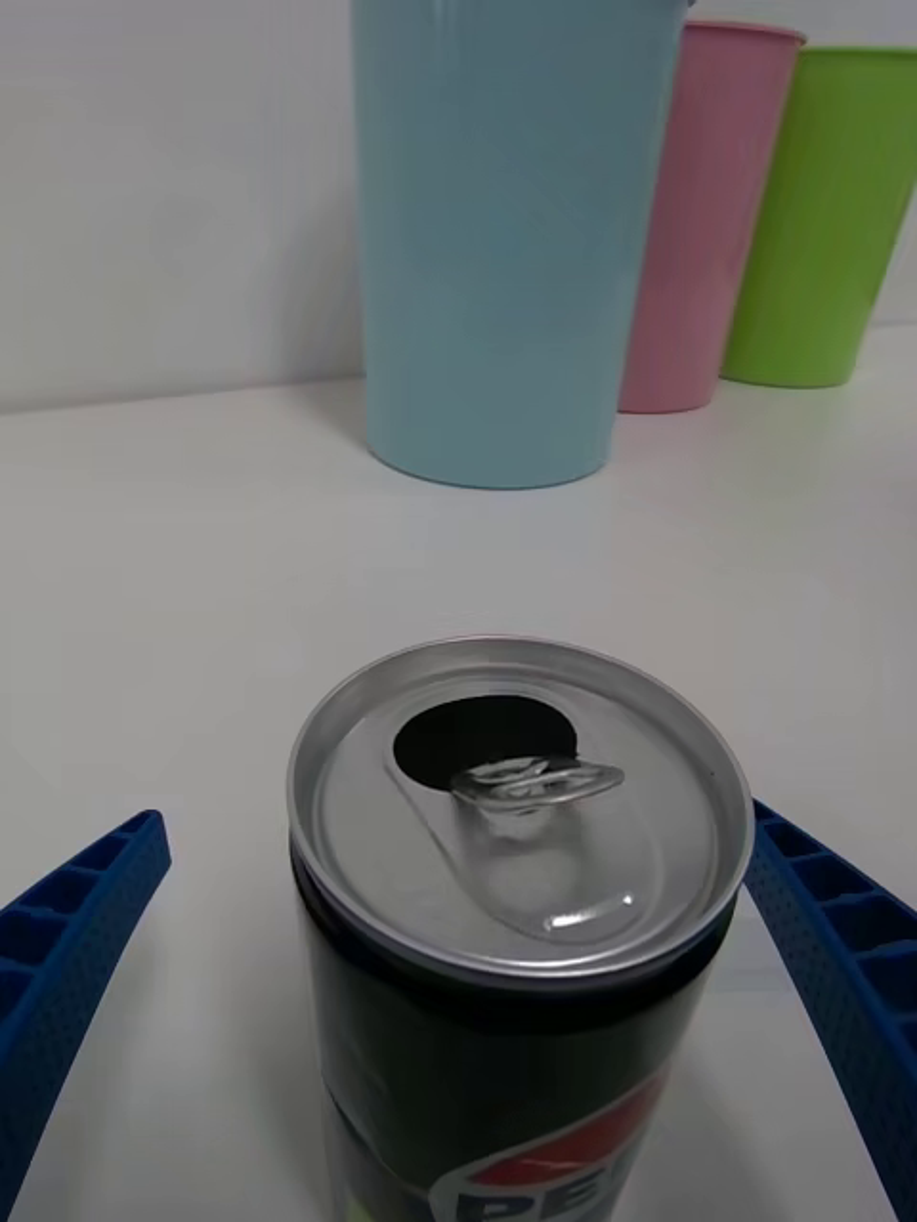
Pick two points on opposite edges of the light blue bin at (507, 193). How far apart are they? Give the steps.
Physical span ≈ 14.2 cm
Opposite edges: (362, 244), (642, 244)
Span in pixels = 642 - 362 = 280 px
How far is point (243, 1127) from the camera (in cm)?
14.6
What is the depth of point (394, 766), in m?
0.090
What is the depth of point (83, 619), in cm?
29.6
